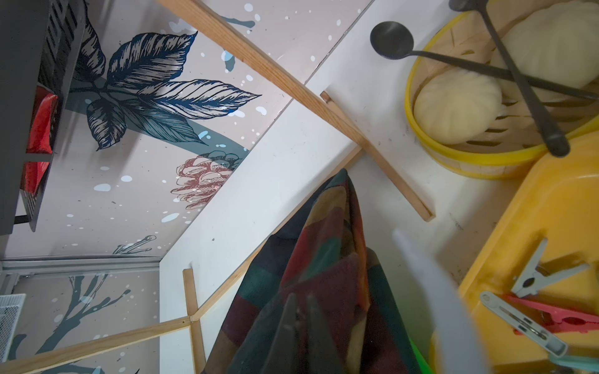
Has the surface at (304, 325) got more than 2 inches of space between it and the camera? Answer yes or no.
Yes.
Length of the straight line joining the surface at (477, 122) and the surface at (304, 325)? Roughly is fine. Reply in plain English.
The surface at (477, 122) and the surface at (304, 325) are 9 inches apart.
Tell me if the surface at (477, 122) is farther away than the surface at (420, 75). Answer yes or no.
No.
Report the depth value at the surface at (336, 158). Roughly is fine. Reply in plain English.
In camera coordinates, the surface at (336, 158) has a depth of 15 inches.
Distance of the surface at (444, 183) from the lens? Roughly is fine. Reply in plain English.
Relative to the camera, the surface at (444, 183) sits at a depth of 10 inches.
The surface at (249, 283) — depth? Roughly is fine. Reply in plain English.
The surface at (249, 283) is at a depth of 9 inches.
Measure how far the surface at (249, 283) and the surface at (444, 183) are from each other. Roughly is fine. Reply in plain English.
Measured point to point, the surface at (249, 283) and the surface at (444, 183) are 10 inches apart.
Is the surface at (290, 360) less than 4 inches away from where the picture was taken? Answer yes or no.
Yes.
